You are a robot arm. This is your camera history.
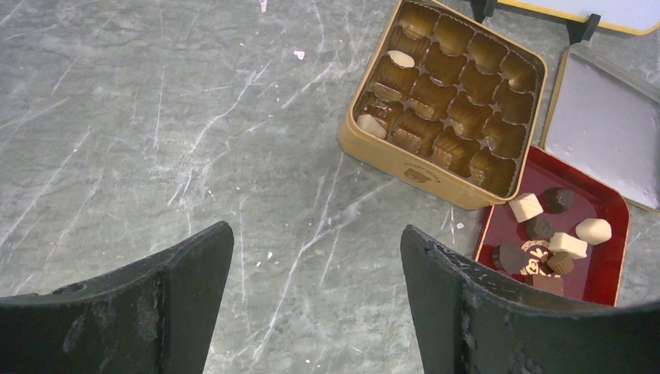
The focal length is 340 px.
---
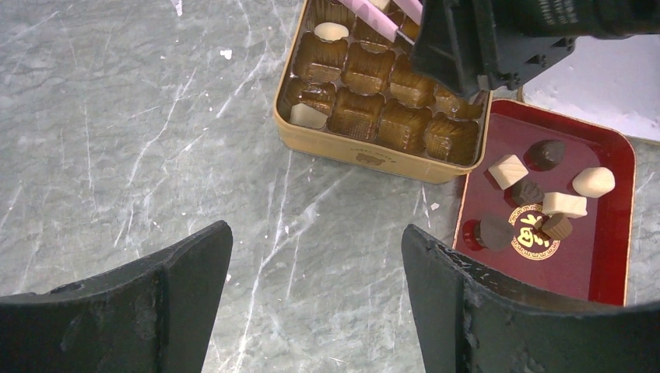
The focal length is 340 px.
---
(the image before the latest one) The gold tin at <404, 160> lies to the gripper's right.
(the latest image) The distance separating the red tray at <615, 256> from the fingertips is 33.4 cm.
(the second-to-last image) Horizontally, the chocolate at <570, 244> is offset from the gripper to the right.
